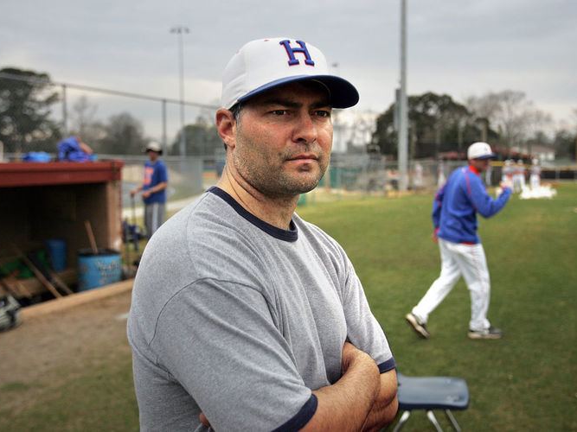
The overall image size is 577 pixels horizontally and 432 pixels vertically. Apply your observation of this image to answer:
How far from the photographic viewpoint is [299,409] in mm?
1237

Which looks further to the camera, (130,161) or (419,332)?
(130,161)

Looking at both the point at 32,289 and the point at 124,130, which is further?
the point at 124,130

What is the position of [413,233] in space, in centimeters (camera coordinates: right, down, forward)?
(357, 50, 1455)

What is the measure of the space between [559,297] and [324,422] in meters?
7.59

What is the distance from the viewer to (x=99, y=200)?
30.3 feet

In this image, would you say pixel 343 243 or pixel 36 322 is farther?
pixel 343 243

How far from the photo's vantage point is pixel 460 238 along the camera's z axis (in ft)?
19.7

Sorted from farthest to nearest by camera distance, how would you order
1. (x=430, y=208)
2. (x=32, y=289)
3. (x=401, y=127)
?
1. (x=401, y=127)
2. (x=430, y=208)
3. (x=32, y=289)

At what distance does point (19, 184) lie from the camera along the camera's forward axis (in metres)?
7.20

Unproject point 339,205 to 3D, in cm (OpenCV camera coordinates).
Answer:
(238, -51, 2377)

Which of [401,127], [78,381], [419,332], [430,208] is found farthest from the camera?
[401,127]

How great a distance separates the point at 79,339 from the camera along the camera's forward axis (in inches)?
245

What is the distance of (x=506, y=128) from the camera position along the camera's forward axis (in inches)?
2700

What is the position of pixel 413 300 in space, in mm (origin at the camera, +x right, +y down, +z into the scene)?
(1879, 1272, 7702)

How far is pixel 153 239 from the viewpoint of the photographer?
1.43 metres

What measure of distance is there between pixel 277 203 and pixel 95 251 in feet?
25.3

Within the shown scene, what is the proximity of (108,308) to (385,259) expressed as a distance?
228 inches

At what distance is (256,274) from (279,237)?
0.75 feet

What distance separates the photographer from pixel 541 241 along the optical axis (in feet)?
42.4

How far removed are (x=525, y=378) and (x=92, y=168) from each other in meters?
7.02

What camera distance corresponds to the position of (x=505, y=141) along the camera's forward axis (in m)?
69.7

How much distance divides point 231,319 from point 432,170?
40376mm
